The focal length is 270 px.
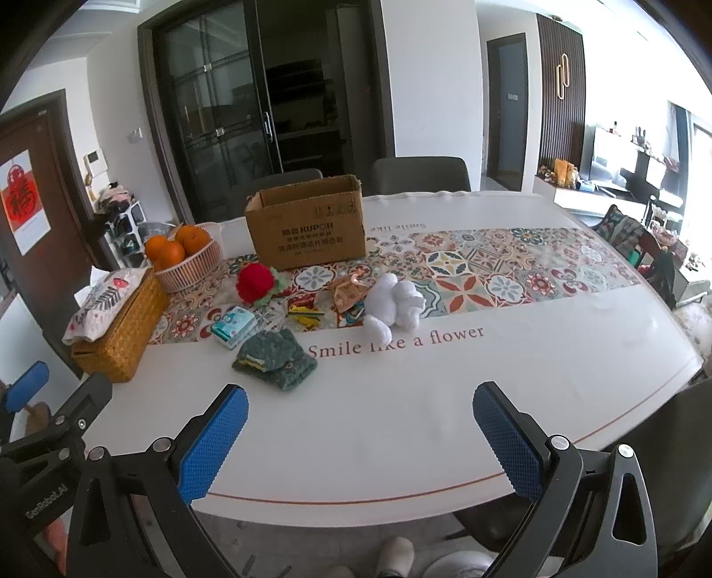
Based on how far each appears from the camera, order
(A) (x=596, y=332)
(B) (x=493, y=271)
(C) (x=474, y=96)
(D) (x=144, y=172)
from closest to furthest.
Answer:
(A) (x=596, y=332) → (B) (x=493, y=271) → (C) (x=474, y=96) → (D) (x=144, y=172)

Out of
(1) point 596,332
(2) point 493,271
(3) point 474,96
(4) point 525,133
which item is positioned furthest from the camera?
(4) point 525,133

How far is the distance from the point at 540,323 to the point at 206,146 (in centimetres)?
201.7

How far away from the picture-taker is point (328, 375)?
37.4cm

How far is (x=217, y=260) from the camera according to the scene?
0.63 metres

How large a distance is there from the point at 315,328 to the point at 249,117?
1639 mm

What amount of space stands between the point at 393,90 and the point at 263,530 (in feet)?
5.99

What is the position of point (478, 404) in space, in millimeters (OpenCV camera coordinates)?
(50, 41, 102)

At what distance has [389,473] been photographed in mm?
264

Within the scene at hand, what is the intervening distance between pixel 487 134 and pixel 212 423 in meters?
4.29

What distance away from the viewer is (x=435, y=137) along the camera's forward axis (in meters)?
1.42

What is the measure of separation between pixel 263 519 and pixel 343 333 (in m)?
0.30

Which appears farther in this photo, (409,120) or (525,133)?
(525,133)

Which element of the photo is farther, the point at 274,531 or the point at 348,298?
the point at 348,298

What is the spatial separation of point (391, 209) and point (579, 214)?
265.8 cm

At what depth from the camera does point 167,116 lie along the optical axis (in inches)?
45.63

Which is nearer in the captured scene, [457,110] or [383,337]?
[383,337]

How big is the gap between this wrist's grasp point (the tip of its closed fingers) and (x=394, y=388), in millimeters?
236

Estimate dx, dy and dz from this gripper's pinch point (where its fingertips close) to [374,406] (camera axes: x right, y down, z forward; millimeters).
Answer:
(17, 91, 202)

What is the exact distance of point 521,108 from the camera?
89.29 inches

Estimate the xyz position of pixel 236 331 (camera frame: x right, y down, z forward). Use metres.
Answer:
(-0.206, 0.042, 0.423)

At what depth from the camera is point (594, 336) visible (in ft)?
1.17

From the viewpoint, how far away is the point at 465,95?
1.21 m

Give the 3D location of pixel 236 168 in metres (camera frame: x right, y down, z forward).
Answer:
(-0.841, -0.931, 1.553)

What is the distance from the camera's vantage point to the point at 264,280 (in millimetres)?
481

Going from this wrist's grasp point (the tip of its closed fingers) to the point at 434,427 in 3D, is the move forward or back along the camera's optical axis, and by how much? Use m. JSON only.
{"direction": "forward", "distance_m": 0.172}

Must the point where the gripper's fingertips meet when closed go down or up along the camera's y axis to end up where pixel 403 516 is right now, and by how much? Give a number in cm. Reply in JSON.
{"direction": "down", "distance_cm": 18.6}
